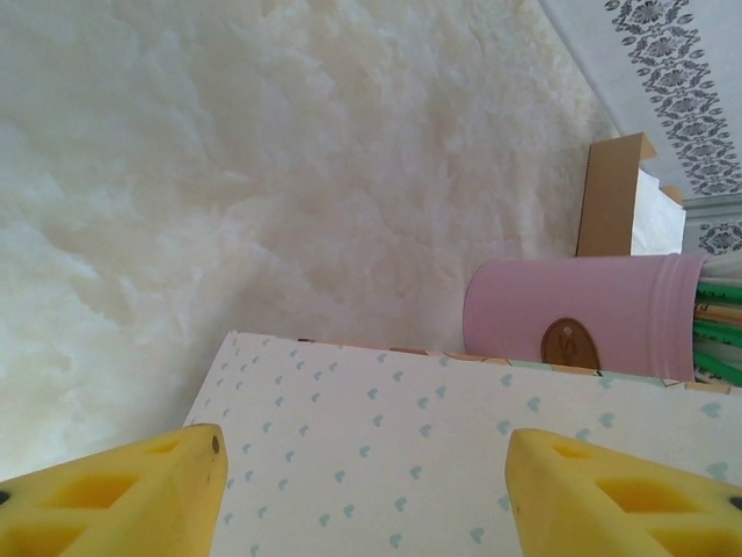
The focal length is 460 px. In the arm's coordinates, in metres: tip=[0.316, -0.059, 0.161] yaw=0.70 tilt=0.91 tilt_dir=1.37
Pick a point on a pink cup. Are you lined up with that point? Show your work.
Pink cup: at (580, 325)
Where the gripper would land, going straight down: (127, 373)
Offset right in the image ~ 0.248 m
Offset up in the image ~ 0.018 m
Image right, in the arm's axes = (cos(yaw), sin(yaw)) = (cos(0.70), sin(0.70)) = (0.765, 0.644)
Image up, in the arm's axes = (-sin(yaw), cos(yaw)) = (-0.644, 0.765)
Move = offset right * image right + offset up * image up = 0.248 * (0.765, 0.644) + 0.018 * (-0.644, 0.765) = (0.178, 0.173) m
New position = tip + move = (0.316, -0.059) + (0.178, 0.173) = (0.494, 0.114) m
Distance to move = sqrt(0.178**2 + 0.173**2) = 0.248 m
Lined up (within 0.02 m)? 0.248 >= 0.02, so no
